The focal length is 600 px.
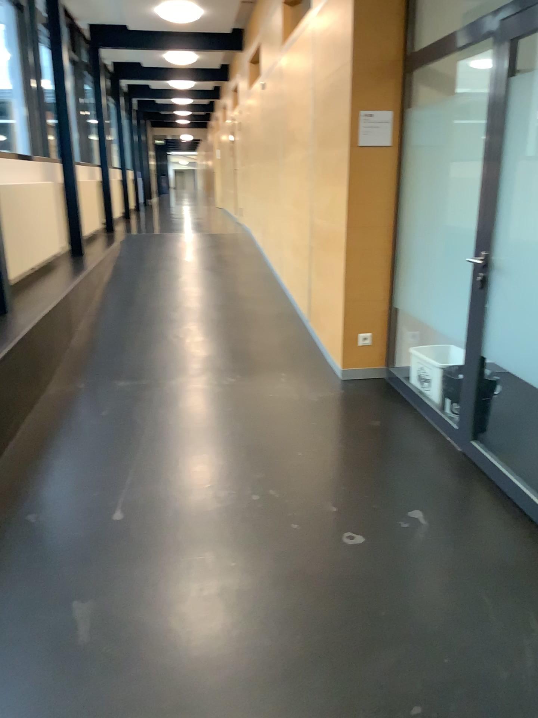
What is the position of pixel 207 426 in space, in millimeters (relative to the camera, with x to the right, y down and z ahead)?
(-347, 432, 3420)

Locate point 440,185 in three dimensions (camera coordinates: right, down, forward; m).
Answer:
(1.04, -1.00, 3.60)

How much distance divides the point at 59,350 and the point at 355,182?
2.50 m

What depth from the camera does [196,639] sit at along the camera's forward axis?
1.85m

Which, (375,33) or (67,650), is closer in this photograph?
(67,650)

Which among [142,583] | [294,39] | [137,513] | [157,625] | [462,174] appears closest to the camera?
[157,625]

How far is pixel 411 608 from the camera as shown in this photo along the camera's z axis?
1.97 m

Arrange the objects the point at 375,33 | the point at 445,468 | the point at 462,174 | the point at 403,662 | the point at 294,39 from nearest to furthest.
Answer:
the point at 403,662 < the point at 445,468 < the point at 462,174 < the point at 375,33 < the point at 294,39

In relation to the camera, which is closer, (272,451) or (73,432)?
(272,451)

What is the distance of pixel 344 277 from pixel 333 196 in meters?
0.57

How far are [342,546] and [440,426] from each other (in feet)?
4.08

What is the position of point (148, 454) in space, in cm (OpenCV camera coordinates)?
(-62, 53, 307)

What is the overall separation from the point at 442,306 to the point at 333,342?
1.01 m

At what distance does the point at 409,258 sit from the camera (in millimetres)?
4031

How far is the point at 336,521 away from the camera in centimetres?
248

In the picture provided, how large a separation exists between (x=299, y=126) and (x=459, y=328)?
246 cm

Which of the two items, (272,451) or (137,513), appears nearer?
(137,513)

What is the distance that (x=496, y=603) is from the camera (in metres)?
2.00

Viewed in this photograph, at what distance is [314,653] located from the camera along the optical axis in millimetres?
1785

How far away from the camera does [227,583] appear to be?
2098mm

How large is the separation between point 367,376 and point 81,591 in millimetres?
2592

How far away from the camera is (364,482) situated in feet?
9.20

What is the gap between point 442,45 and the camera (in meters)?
3.09
